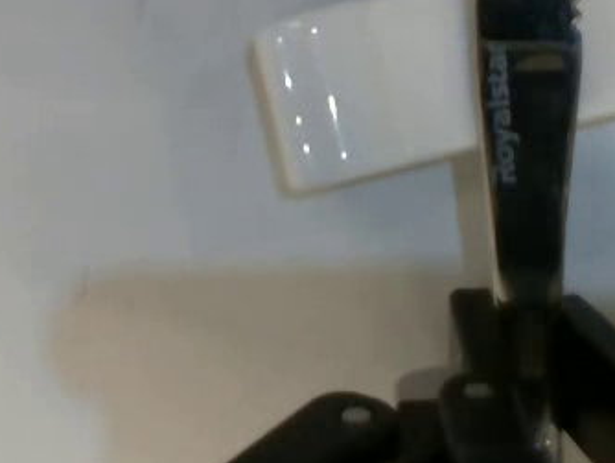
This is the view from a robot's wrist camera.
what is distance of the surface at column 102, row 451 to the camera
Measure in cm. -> 22.0 cm
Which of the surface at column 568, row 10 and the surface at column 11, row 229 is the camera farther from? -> the surface at column 11, row 229
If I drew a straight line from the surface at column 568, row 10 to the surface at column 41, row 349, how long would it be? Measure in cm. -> 11.9 cm
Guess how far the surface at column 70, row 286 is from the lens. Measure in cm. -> 21.8 cm
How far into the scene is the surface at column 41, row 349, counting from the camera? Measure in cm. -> 22.0 cm
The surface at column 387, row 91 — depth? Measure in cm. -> 19.3 cm
